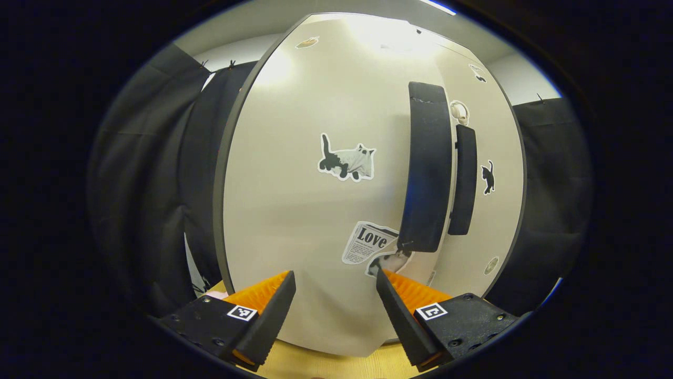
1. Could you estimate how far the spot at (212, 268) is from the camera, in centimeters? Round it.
62 centimeters.
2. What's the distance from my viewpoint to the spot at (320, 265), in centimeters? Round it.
16 centimeters.
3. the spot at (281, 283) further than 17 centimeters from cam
No.
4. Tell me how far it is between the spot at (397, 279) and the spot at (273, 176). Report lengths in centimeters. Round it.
16 centimeters.
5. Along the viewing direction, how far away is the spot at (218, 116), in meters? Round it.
0.62 meters.
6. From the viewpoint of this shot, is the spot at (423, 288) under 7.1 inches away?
Yes.
